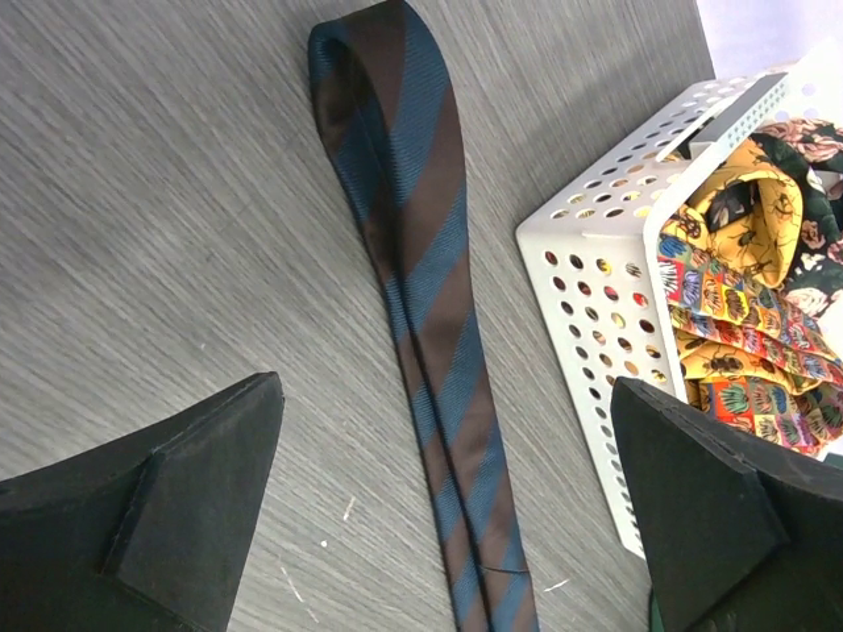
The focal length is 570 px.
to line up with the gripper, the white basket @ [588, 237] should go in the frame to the left.
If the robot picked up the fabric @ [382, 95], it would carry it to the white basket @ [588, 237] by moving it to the right in the frame.
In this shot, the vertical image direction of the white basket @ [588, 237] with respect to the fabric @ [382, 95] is down.
